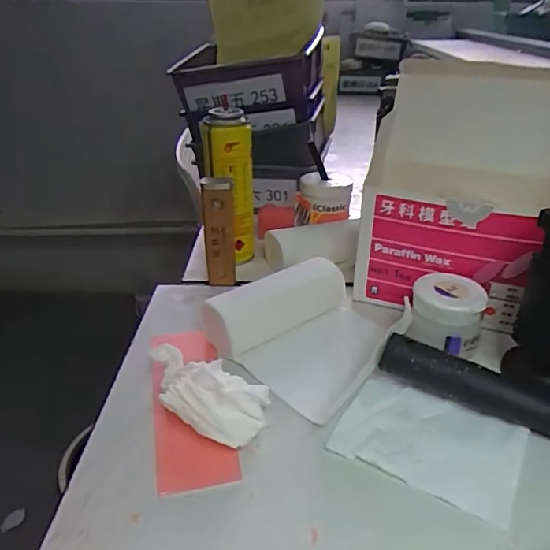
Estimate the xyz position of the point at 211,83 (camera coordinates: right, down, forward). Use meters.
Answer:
(-0.062, -0.186, 0.487)

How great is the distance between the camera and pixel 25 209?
4.605 feet

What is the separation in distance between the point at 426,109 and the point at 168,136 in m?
0.810

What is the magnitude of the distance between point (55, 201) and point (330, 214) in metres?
1.117

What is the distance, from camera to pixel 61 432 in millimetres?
1472

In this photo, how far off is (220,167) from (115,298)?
4.383ft

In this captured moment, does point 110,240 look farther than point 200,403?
Yes

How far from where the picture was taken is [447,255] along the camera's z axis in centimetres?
37.9

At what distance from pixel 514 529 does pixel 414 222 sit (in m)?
0.209

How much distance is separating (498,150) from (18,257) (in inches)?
58.90

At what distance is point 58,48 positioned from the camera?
97.5cm

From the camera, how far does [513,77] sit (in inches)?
14.97

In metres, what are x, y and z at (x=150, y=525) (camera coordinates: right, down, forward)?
(-0.064, 0.128, 0.256)

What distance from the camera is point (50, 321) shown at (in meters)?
1.598

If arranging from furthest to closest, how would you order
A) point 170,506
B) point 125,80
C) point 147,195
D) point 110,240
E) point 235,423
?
point 110,240 > point 147,195 > point 125,80 > point 235,423 > point 170,506

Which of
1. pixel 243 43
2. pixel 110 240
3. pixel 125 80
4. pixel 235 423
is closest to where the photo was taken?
pixel 235 423

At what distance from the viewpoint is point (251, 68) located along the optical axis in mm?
462

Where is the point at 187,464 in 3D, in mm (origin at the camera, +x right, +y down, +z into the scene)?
(-50, 108, 286)

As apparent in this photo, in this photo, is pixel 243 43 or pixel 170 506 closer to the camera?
pixel 170 506

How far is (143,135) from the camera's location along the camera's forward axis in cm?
111.6

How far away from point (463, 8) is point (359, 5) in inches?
9.08

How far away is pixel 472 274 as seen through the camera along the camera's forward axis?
1.237 ft

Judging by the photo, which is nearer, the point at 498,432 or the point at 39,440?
the point at 498,432
